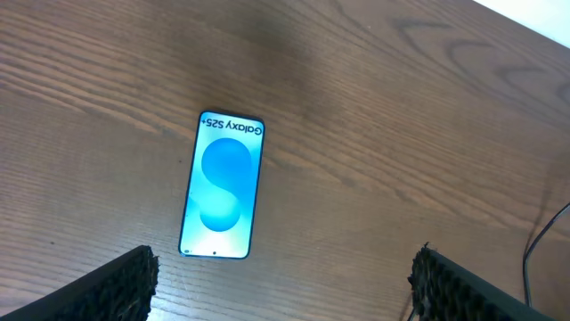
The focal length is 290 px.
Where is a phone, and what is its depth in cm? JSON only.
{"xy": [216, 230], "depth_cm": 31.3}
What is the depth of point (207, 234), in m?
0.310
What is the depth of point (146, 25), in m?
0.327
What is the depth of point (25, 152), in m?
0.281
